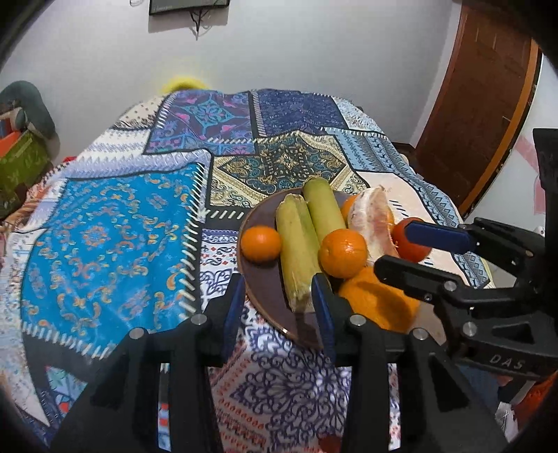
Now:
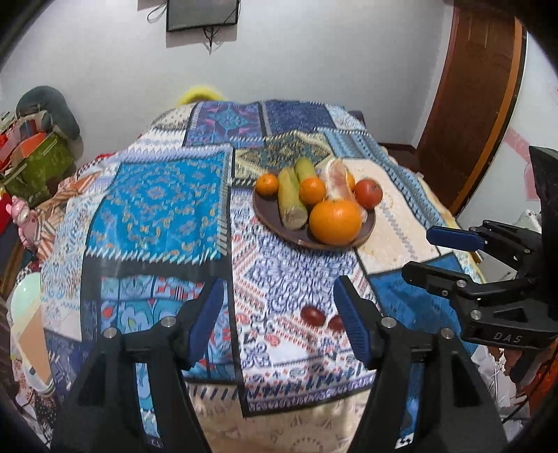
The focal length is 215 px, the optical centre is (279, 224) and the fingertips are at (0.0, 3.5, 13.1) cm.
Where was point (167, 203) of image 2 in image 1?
[108, 257]
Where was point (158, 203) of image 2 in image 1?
[96, 257]
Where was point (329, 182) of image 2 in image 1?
[367, 229]
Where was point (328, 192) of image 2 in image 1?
[366, 248]
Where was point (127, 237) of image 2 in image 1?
[60, 314]
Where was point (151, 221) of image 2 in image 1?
[87, 289]
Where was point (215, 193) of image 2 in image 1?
[177, 240]
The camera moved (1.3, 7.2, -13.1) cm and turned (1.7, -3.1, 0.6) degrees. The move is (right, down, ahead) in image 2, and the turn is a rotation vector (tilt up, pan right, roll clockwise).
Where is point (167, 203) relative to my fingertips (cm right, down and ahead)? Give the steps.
Same point in image 1: (108, 257)
Lens distortion: too large to triangulate
Depth ≈ 30.3 cm
Right of the camera ≈ -17.6 cm
Down from the camera ≈ -3.3 cm
From the fingertips = (right, down, depth) − fingertips = (-17.6, -3.3, 30.3) − (0.0, 3.5, 13.1) = (-17.6, -6.8, 17.2) cm
Between the fingers? no
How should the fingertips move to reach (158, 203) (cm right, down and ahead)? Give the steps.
Same point in image 1: (96, 257)
Lens distortion: too large to triangulate
Depth ≈ 29.6 cm
Right of the camera ≈ -18.8 cm
Down from the camera ≈ -3.3 cm
From the fingertips = (right, down, depth) − fingertips = (-18.8, -3.3, 29.6) − (0.0, 3.5, 13.1) = (-18.8, -6.8, 16.5) cm
Between the fingers? no
